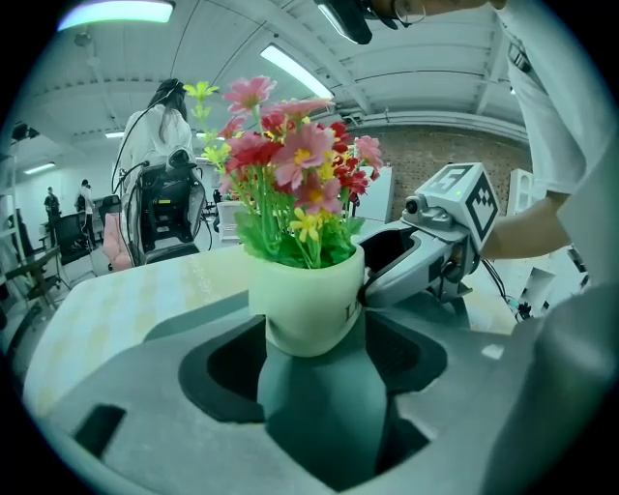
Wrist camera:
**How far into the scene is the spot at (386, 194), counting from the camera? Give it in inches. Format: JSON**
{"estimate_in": 81.6}

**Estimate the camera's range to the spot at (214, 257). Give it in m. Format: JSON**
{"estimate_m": 0.286}

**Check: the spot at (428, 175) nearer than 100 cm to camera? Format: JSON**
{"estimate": false}

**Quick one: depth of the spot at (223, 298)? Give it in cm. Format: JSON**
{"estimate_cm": 16.0}

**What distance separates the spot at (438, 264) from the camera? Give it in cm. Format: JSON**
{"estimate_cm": 10.5}

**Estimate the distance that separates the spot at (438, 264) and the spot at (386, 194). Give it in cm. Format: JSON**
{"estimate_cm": 236.7}

